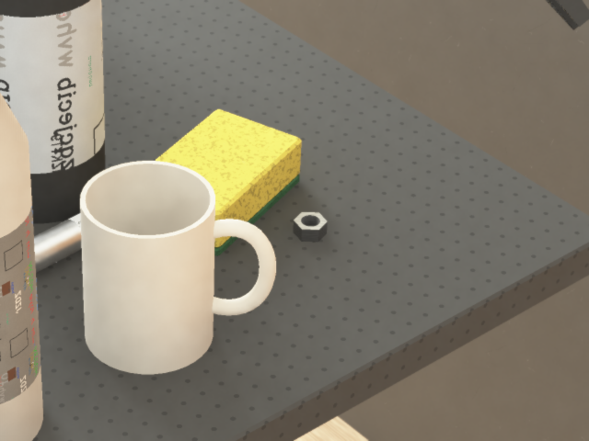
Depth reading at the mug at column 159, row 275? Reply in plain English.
From where the picture was taken, the mug at column 159, row 275 is about 104.6 cm away.
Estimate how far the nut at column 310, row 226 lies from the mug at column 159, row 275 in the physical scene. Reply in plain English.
A straight line from the mug at column 159, row 275 to the nut at column 310, row 226 would be 19.1 cm long.
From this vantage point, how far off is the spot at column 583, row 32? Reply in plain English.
From the viewpoint of this photo, the spot at column 583, row 32 is 168.0 cm away.
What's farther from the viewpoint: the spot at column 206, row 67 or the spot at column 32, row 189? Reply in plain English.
Between the spot at column 206, row 67 and the spot at column 32, row 189, the object deeper in the scene is the spot at column 206, row 67.
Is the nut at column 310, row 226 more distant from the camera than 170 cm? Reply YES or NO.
NO
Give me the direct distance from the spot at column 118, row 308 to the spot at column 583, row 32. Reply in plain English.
Going straight from the spot at column 118, row 308 to the spot at column 583, row 32 covers 75.2 cm.
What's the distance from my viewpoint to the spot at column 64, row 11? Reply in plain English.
The camera depth at the spot at column 64, row 11 is 112.2 cm.
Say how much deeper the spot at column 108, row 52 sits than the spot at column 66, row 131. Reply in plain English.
In this image, the spot at column 108, row 52 is behind the spot at column 66, row 131 by roughly 21.5 cm.
